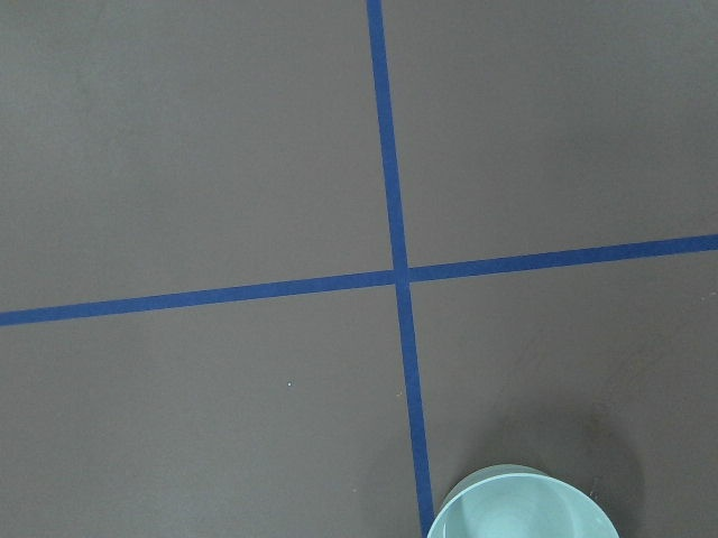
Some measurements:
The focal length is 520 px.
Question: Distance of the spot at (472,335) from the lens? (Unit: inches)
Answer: 14.0 inches

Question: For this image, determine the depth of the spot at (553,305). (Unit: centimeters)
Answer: 35.2 centimeters

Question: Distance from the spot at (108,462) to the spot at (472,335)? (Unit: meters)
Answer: 0.280 meters

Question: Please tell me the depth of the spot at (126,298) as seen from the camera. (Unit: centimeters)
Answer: 38.0 centimeters

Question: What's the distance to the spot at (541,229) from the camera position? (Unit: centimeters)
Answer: 35.2 centimeters

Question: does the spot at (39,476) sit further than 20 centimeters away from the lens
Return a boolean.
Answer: True

